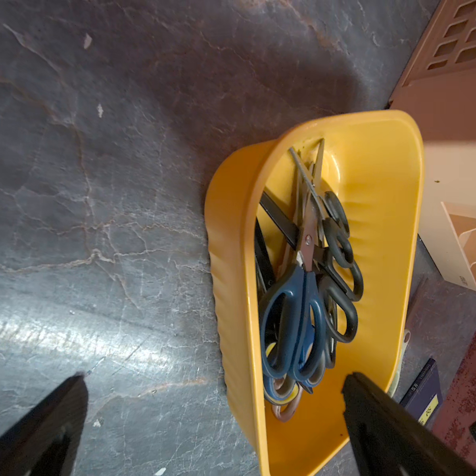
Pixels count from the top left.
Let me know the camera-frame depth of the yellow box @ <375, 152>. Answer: 20.1 cm
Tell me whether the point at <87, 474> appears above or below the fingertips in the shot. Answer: below
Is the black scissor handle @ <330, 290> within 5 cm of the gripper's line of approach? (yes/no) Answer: no
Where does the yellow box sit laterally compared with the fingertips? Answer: 12.1 cm right
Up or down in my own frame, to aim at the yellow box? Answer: up
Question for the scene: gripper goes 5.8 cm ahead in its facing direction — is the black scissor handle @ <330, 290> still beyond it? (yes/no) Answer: yes
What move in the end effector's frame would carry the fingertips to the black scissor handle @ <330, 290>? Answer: 9.1 cm right, 4.3 cm down, 10.8 cm forward
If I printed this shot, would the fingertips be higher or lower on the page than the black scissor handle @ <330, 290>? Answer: lower
